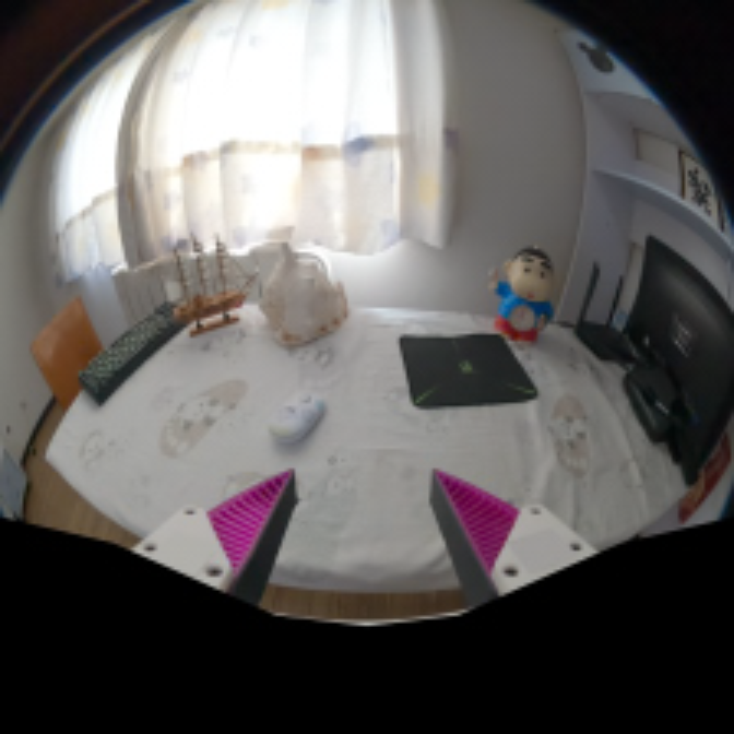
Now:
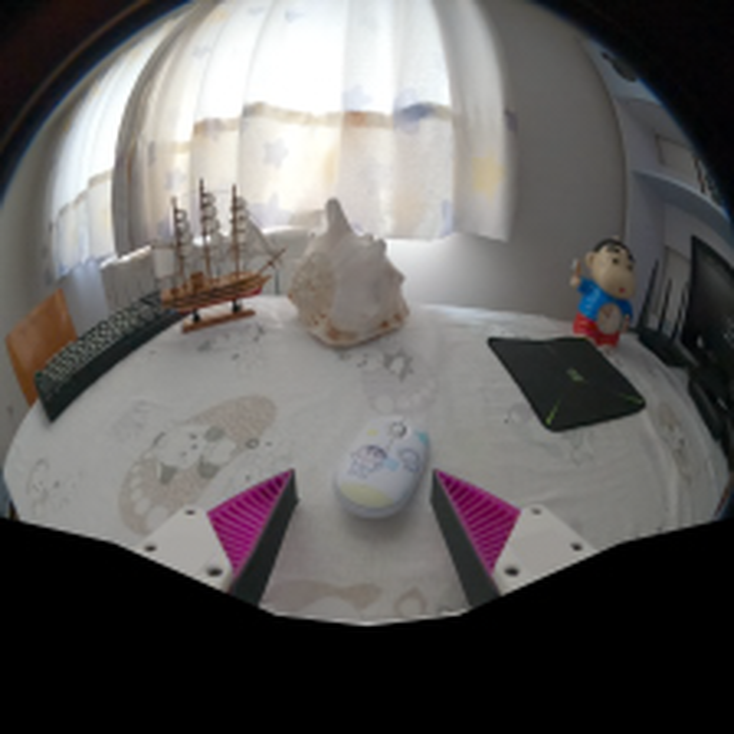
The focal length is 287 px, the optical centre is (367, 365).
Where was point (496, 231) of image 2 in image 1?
[434, 239]
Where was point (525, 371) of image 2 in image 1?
[418, 363]
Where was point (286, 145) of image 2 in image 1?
[260, 175]
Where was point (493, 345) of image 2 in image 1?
[402, 342]
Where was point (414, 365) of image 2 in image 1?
[335, 358]
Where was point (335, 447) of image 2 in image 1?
[275, 408]
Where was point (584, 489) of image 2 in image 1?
[427, 449]
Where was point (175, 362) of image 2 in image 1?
[187, 358]
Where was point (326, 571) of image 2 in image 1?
[259, 468]
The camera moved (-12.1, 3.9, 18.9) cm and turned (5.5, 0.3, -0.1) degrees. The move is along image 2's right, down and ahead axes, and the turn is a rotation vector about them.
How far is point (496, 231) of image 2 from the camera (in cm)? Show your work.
Match in image 1: (434, 239)
Lens distortion: too large to triangulate
Depth by eye ≈ 57.8 cm
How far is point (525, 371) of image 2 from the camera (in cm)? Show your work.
Match in image 1: (418, 363)
Lens distortion: too large to triangulate
Depth by eye ≈ 34.9 cm
